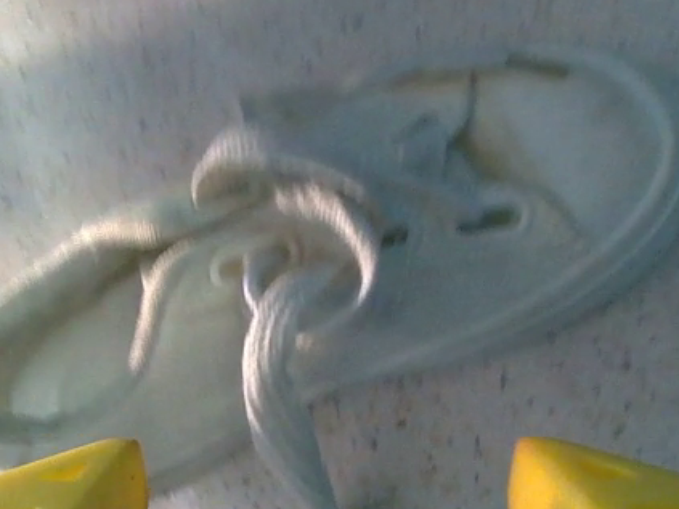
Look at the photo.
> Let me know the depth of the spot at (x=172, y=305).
15.4 cm or so.
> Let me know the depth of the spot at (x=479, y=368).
21.7 cm or so.
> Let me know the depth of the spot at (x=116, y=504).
8.2 cm or so.
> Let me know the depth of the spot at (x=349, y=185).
14.9 cm or so.
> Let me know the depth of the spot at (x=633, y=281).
21.2 cm or so.
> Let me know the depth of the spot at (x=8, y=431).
16.6 cm or so.
